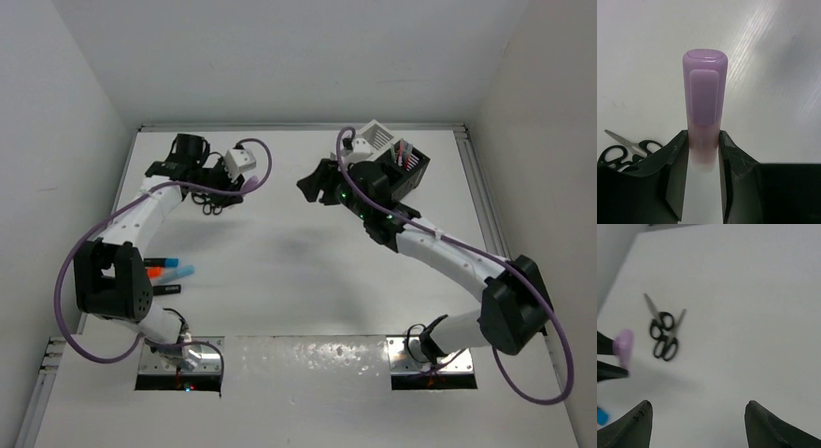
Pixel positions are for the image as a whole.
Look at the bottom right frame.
Prompt: In which direction and by how much should the end effector translate sideways to align with the highlighter @ column 625, row 347? Report lengths in m. Digits only. Use signs: + is right.
Response: -0.073

Prompt: how far in front of the tool tip is the highlighter @ column 625, row 347, along the approach
Report lengths in m. Digits only.
Response: 0.101

Prompt: Q: lateral offset of the scissors @ column 663, row 333 from the end effector's fingertips. Report lengths in m. Digits only. Positive means right.
Response: -0.075

Prompt: What's the approach-axis offset to the scissors @ column 663, row 333 from the fingertips? Report lengths in m. Digits only.
Response: 0.327

